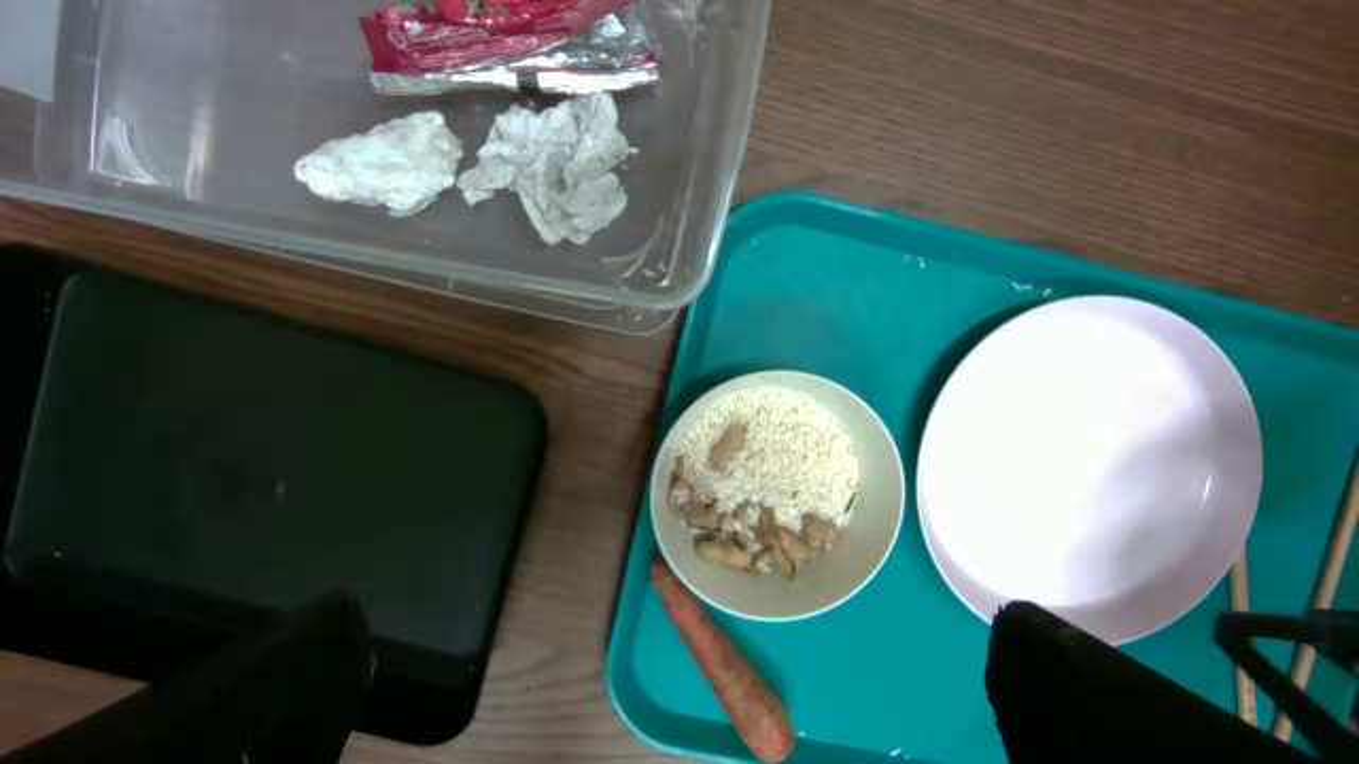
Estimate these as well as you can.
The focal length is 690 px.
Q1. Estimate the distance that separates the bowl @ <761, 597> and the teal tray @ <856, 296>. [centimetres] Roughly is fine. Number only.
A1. 16

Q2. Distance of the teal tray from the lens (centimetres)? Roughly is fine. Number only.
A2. 36

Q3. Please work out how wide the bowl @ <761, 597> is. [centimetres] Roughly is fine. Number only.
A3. 12

